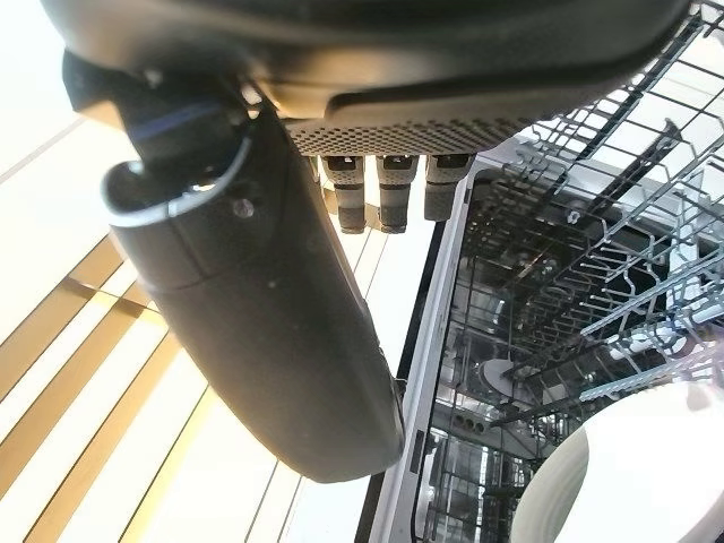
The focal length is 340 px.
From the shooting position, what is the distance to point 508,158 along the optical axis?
0.484 metres

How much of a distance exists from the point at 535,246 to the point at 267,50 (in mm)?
619

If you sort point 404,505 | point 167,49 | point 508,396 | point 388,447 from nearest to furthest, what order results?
point 167,49
point 388,447
point 404,505
point 508,396

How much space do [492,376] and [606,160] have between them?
0.336 meters

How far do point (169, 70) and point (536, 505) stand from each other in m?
0.388

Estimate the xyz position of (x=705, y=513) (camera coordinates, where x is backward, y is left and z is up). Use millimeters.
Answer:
(-205, -210, -139)

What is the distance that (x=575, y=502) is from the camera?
0.314 m

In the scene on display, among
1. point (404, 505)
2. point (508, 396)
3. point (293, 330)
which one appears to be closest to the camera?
point (293, 330)

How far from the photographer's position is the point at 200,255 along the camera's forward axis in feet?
0.171

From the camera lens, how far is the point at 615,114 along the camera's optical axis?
426 millimetres

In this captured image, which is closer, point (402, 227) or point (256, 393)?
point (256, 393)

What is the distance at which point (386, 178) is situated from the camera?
0.471 feet

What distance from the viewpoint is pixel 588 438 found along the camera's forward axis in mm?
322

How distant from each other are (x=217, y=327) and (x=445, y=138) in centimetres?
5.9

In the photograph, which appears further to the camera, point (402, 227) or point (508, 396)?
point (508, 396)

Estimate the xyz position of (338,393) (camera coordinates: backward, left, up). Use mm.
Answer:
(-72, 5, -23)

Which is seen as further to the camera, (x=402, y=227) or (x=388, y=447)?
(x=402, y=227)

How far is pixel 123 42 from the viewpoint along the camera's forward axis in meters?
0.041

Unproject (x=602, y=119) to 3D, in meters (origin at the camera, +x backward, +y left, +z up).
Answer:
(-0.436, -0.305, 0.208)

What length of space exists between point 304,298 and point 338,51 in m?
0.037

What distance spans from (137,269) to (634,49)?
0.253ft

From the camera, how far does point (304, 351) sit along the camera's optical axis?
0.212ft

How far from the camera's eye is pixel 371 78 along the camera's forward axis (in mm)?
48
